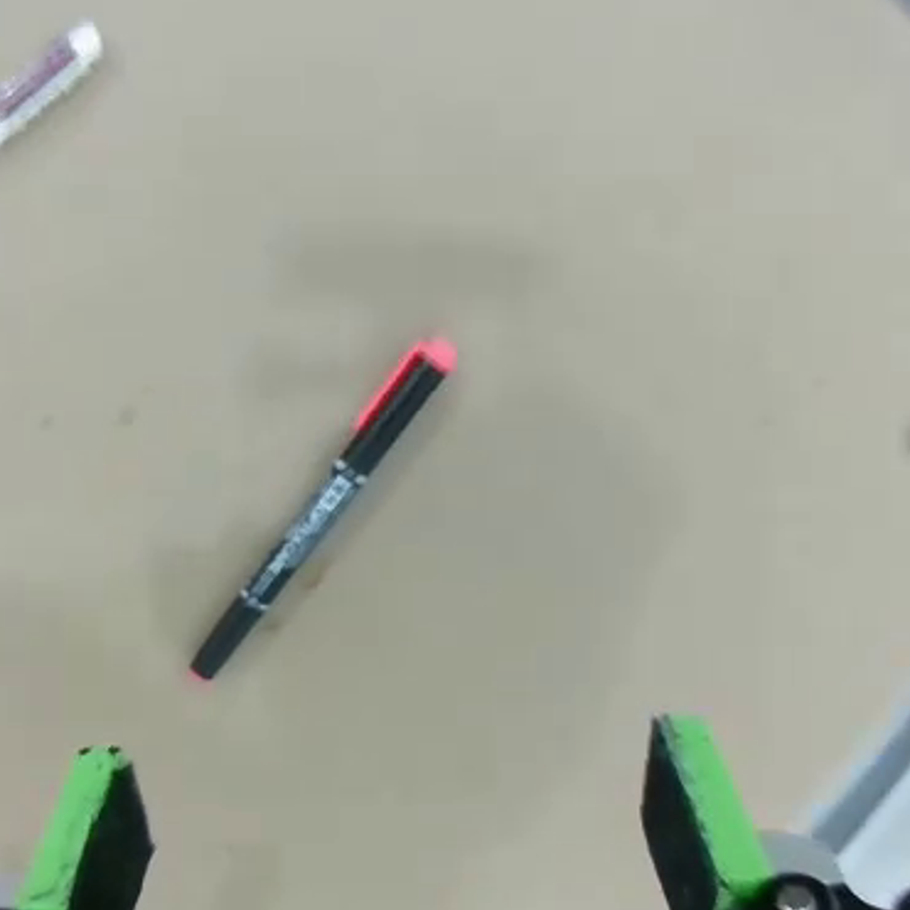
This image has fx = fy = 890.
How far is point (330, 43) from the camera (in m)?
0.248
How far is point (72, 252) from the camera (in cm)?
25.7
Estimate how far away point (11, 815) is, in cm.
30.3
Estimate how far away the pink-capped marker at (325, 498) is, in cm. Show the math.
Real span ≈ 13.4 cm
Endpoints: (194, 674), (443, 341)
Span in pixels = √((443 − 194)² + (674 − 341)²) = 416 px
Depth = focal length × real span ÷ span in pixels = 890 × 13.4 ÷ 416 = 28.7 cm
